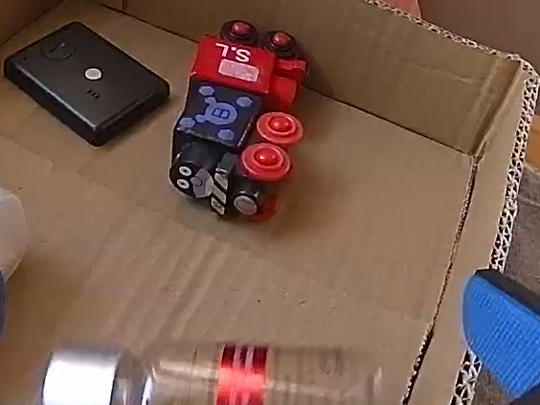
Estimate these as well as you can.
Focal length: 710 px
| the toy train at (236,128) width (real) | 5.1 cm |
| camera depth of the cardboard box at (401,190) | 32.7 cm |
| 3D dist the black case at (98,107) to the cardboard box at (401,190) | 14.6 cm |
